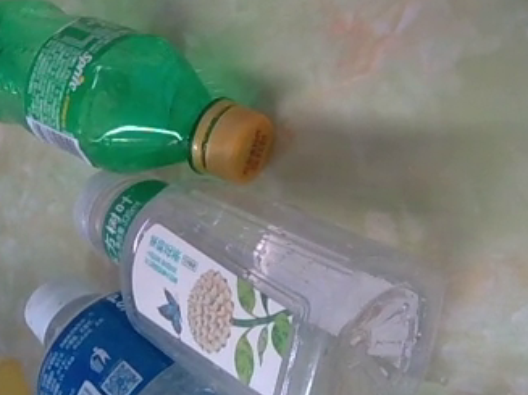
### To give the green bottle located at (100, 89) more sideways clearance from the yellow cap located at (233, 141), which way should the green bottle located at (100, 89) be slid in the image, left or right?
left

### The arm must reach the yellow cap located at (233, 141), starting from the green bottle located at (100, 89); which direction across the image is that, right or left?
right

